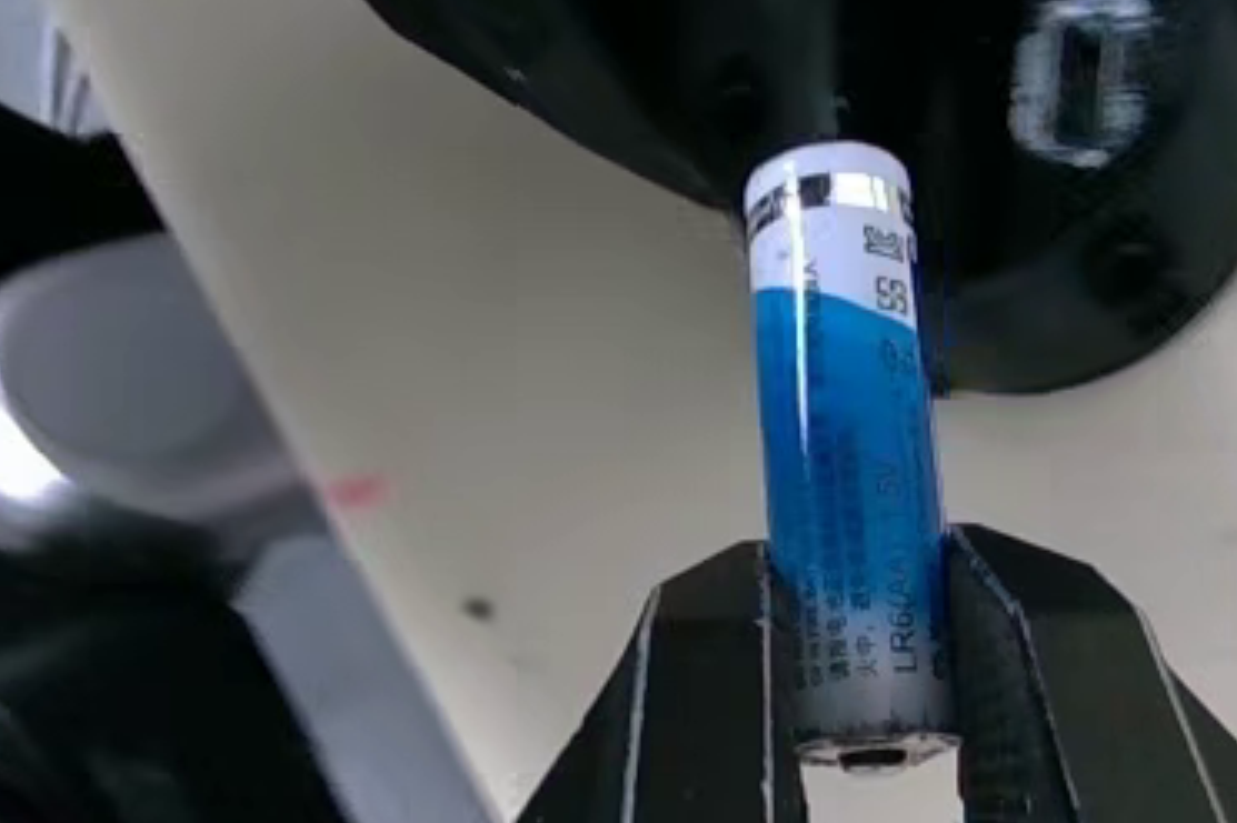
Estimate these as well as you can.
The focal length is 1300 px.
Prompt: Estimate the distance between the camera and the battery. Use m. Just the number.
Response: 0.097

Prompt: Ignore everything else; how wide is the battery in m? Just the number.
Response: 0.013

